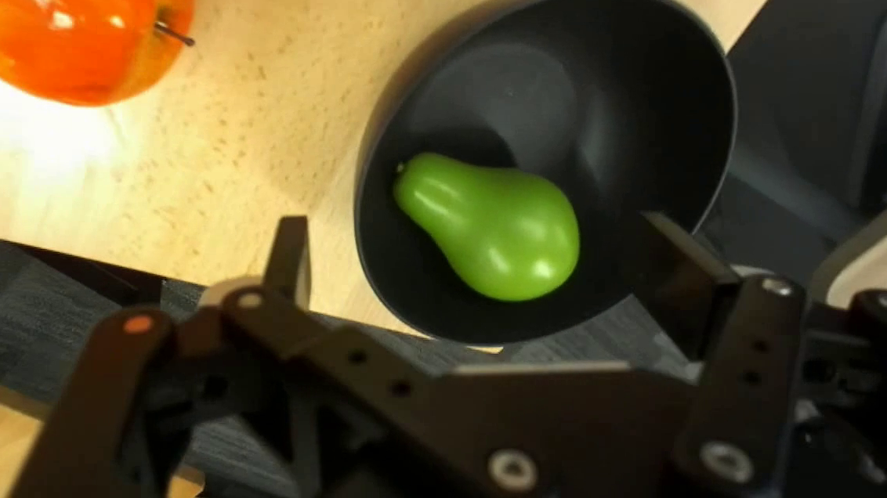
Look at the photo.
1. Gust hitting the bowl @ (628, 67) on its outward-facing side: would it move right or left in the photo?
Left.
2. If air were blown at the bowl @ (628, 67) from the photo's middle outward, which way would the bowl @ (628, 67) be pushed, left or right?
Right.
